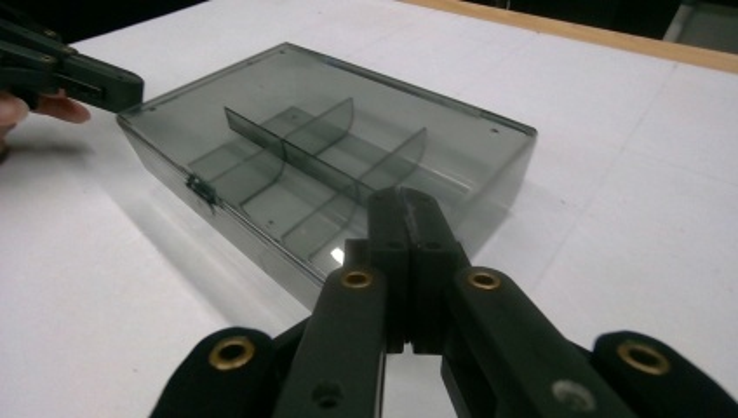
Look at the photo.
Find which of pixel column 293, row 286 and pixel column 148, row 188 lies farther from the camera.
pixel column 148, row 188
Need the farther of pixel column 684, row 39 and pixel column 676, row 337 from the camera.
pixel column 684, row 39
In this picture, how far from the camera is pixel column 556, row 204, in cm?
20.8 centimetres
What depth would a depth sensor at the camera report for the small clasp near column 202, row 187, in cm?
16.1 centimetres
